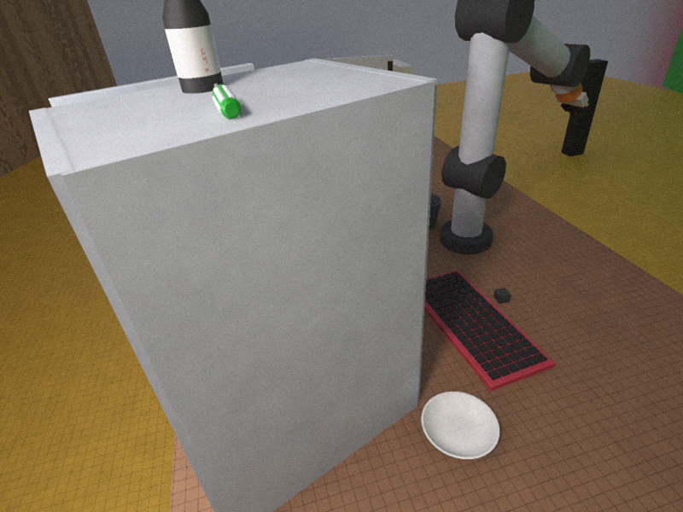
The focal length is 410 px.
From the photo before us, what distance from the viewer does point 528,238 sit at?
105.6cm

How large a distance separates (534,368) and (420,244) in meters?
0.38

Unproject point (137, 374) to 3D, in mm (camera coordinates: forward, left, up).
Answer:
(1632, 804, -467)

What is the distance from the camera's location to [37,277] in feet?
7.39

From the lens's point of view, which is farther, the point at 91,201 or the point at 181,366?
the point at 181,366

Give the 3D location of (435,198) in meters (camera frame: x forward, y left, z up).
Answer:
(1.121, -0.256, 0.156)

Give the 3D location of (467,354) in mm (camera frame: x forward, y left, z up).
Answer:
(736, -224, -175)

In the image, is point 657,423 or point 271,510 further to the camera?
point 657,423

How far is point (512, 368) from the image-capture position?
70.0 cm

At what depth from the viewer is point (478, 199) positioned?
3.144 feet

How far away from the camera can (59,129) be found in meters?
0.34

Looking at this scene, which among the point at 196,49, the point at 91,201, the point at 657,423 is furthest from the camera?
the point at 657,423

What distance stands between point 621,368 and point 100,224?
79.8cm

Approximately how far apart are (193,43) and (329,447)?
0.51m

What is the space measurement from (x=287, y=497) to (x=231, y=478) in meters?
0.13

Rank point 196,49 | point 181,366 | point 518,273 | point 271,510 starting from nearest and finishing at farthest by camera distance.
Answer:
point 181,366, point 196,49, point 271,510, point 518,273

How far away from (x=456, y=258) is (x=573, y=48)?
60.0cm

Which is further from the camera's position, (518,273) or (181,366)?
(518,273)

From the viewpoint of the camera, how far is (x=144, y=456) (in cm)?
134.1

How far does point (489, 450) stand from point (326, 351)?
0.971 feet

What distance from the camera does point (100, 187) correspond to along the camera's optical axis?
0.874 feet

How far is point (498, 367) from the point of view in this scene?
707mm

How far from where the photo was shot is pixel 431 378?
2.346ft
